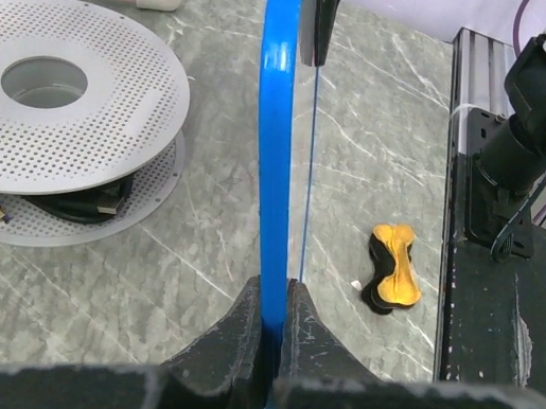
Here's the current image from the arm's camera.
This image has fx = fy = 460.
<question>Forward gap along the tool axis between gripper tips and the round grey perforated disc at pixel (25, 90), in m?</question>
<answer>~0.226 m</answer>
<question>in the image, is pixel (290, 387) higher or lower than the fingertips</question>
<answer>lower</answer>
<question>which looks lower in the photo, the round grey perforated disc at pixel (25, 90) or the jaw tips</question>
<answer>the jaw tips</answer>
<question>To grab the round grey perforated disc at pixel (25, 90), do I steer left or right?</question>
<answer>left</answer>
